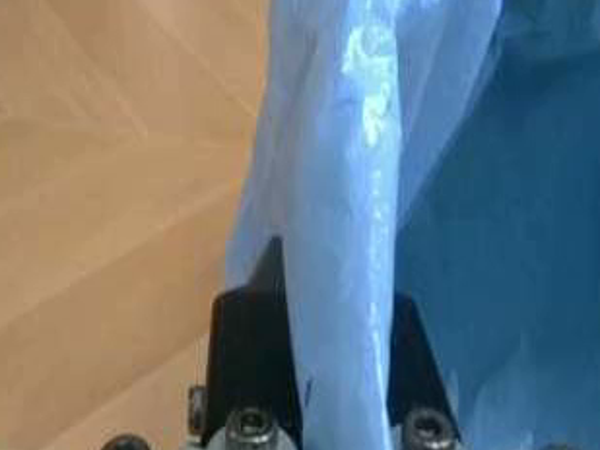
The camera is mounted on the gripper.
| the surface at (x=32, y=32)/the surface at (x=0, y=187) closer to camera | surface at (x=0, y=187) |
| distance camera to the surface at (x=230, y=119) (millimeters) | 844 |
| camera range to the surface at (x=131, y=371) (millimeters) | 591 |
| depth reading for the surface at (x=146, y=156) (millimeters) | 784 |
